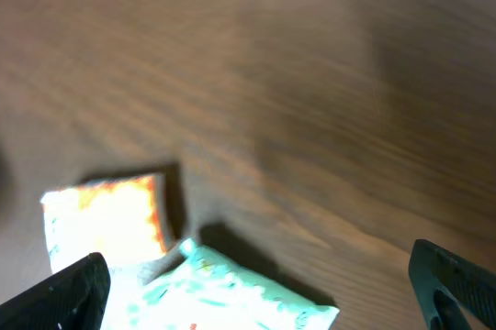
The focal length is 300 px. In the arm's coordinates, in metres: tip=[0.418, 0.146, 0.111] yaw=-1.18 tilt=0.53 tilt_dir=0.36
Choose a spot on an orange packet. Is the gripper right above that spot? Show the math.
Orange packet: at (107, 215)
Going straight down, the gripper lands at: (249, 230)
Error right in the picture ≈ -0.087 m
Error up in the picture ≈ 0.012 m
Picture right, in the arm's axes = (cos(yaw), sin(yaw)) = (cos(-1.18), sin(-1.18)) = (0.381, -0.925)
Picture up, in the arm's axes = (-sin(yaw), cos(yaw)) = (0.925, 0.381)
Move = error right · picture right + error up · picture up = -0.087 · (0.381, -0.925) + 0.012 · (0.925, 0.381) = (-0.022, 0.085) m
New position = tip + move = (0.418, 0.146) + (-0.022, 0.085) = (0.396, 0.231) m
Length of the move = √((-0.022)² + 0.085²) = 0.088 m
Lined up (within 0.02 m)? 0.088 ≥ 0.02, so no
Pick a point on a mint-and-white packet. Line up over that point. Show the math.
Mint-and-white packet: at (235, 293)
Going straight down, the gripper lands at: (249, 230)
Error right in the picture ≈ -0.009 m
Error up in the picture ≈ -0.036 m
Picture right, in the arm's axes = (cos(yaw), sin(yaw)) = (cos(-1.18), sin(-1.18)) = (0.381, -0.925)
Picture up, in the arm's axes = (-sin(yaw), cos(yaw)) = (0.925, 0.381)
Move = error right · picture right + error up · picture up = -0.009 · (0.381, -0.925) + (-0.036) · (0.925, 0.381) = (-0.037, -0.005) m
New position = tip + move = (0.418, 0.146) + (-0.037, -0.005) = (0.381, 0.141) m
Length of the move = √((-0.037)² + (-0.005)²) = 0.037 m
Lined up before the move (within 0.02 m)? 0.037 ≥ 0.02, so no
